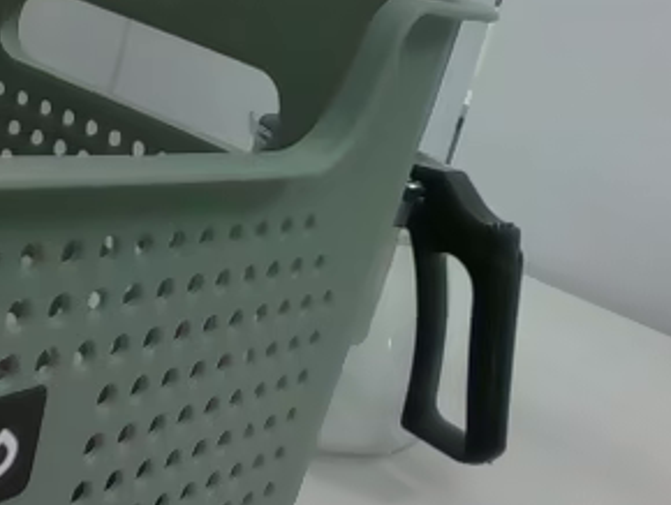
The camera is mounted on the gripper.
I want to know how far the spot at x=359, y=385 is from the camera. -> 61.0 cm
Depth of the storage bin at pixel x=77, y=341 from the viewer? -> 25.2 cm
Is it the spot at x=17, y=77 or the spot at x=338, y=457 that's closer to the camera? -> The spot at x=17, y=77
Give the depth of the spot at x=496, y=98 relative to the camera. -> 97.2 cm
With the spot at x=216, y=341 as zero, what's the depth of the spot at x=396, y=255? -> 28.3 cm
